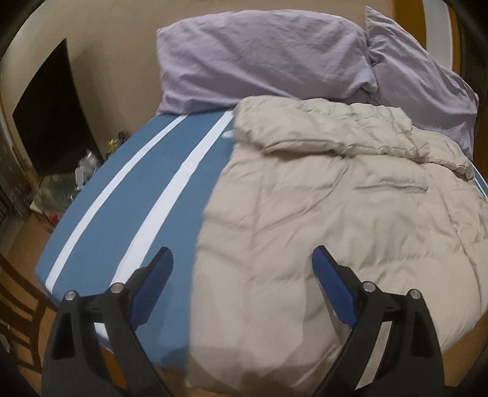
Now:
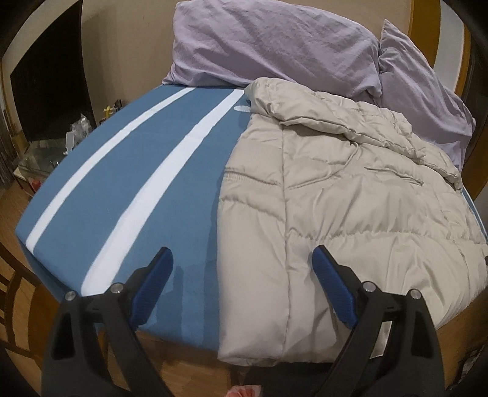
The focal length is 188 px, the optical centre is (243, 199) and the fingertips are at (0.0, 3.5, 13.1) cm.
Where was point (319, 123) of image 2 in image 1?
[301, 144]
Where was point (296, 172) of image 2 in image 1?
[270, 210]
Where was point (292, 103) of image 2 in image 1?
[272, 126]
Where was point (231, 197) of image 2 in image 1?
[204, 246]
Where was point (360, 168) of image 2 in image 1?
[347, 191]
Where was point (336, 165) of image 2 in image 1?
[320, 192]
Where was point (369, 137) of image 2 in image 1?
[362, 146]
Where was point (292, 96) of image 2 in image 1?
[273, 118]
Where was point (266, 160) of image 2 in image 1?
[241, 200]
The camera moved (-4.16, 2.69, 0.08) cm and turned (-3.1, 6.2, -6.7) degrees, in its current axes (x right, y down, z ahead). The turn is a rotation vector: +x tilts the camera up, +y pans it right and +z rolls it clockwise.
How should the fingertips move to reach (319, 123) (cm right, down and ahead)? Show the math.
In image 1: (301, 144)
Lens distortion: too large to triangulate
Depth ≈ 21.6 cm
Right of the camera ≈ 9.9 cm
Down from the camera ≈ -9.9 cm
From the fingertips = (right, down, depth) − fingertips = (9.9, -9.9, 21.6) − (0.0, 3.5, 13.1) = (9.9, -13.4, 8.5) cm
If I closed now, would that point be between the fingertips? no
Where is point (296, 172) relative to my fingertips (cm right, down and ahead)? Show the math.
In image 1: (270, 210)
Lens distortion: small
Corrected for the turn = (270, 210) rotated by (3.1, -6.2, 6.7) degrees = (249, 202)
Shift in x = 249 − 296 = -47 px
Pixels from centre = 249 − 243 = 6 px
Depth = (focal length × move right − pixels from centre × move ahead) ÷ shift = (188 × (-4.16) − 6 × 0.08) ÷ (-47) = (-782.08 − 0.48) ÷ (-47) = -782.56 ÷ (-47) = 16.7 cm
Right of the camera ≈ 4.9 cm
Down from the camera ≈ -2.5 cm
From the fingertips = (right, down, depth) − fingertips = (4.9, -2.5, 16.7) − (0.0, 3.5, 13.1) = (4.9, -6.0, 3.6) cm
If I closed now, would that point be between the fingertips? no
